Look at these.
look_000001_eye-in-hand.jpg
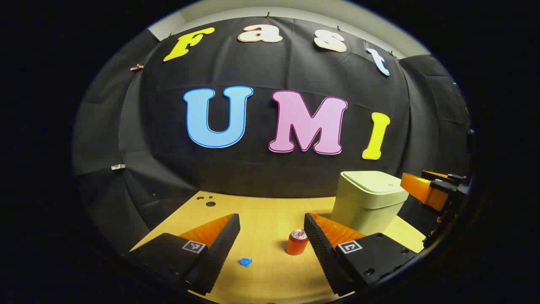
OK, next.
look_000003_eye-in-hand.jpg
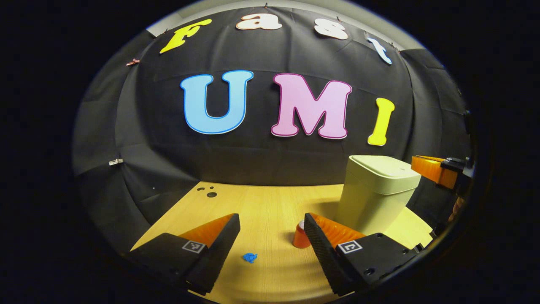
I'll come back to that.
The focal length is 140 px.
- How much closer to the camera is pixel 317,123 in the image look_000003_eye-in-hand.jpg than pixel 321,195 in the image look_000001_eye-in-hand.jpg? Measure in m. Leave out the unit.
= 0.109
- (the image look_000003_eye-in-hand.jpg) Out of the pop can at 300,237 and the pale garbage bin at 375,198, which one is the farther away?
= pop can
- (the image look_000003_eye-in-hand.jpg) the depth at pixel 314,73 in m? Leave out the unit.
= 0.471
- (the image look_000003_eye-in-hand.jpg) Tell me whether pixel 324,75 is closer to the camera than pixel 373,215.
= no
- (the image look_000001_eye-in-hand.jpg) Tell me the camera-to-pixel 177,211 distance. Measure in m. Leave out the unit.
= 0.473
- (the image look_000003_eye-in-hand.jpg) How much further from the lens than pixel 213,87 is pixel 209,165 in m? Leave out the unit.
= 0.126
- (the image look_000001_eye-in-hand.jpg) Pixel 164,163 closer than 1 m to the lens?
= yes
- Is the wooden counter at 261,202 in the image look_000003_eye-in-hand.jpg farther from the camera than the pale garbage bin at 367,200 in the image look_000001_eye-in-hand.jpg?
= yes
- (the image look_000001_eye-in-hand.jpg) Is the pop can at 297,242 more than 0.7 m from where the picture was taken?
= no
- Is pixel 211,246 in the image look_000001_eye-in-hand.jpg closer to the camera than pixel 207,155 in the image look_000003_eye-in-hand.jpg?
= yes
